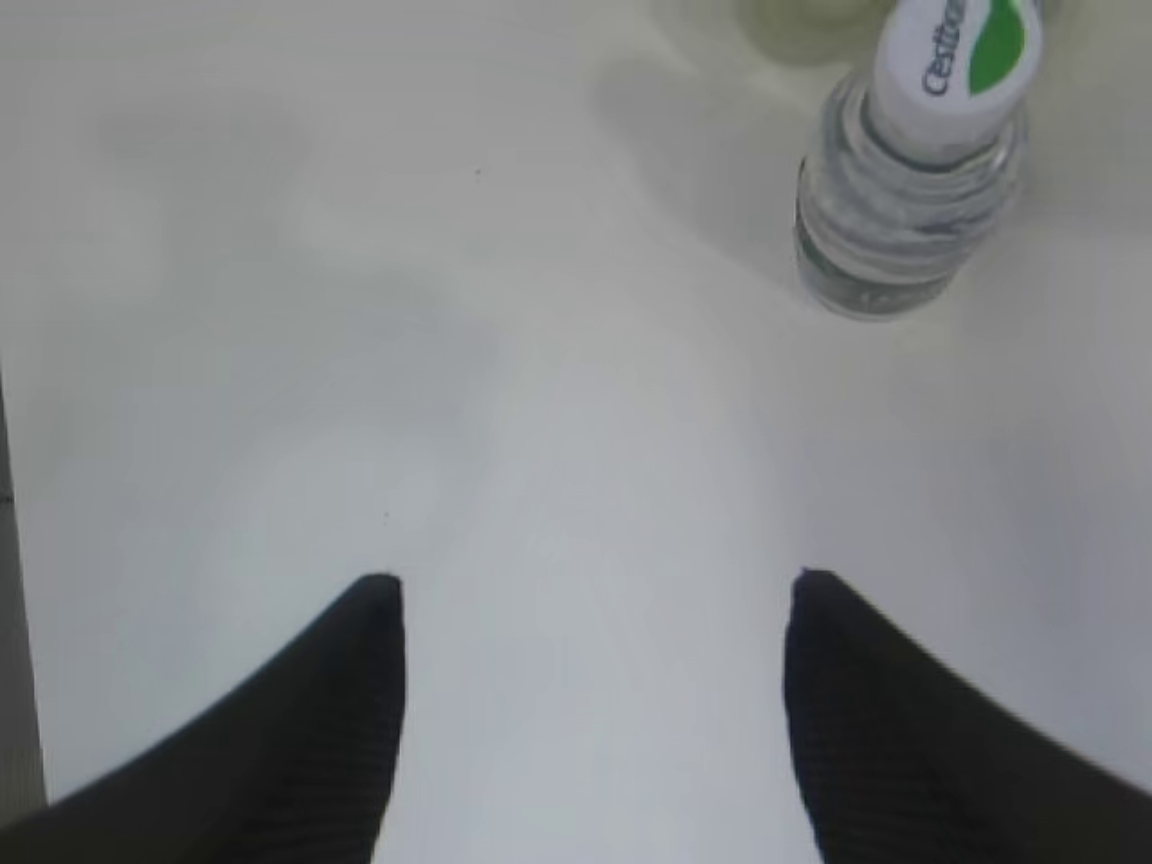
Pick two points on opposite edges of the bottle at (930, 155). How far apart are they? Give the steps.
True span: about 5.0 cm
Endpoints: (819, 134), (1017, 172)
Span in pixels = sqrt((1017 - 819)^2 + (172 - 134)^2) = 202 px
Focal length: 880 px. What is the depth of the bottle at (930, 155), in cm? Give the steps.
Depth = focal length * true span / span in pixels = 880 * 5.0 / 202 = 21.8 cm
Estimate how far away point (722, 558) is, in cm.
36.0
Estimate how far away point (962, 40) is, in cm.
18.3
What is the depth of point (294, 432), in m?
0.410
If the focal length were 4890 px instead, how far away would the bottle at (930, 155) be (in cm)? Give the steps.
Depth = focal length * true span / span in pixels = 4890 * 5.0 / 202 = 121.0 cm
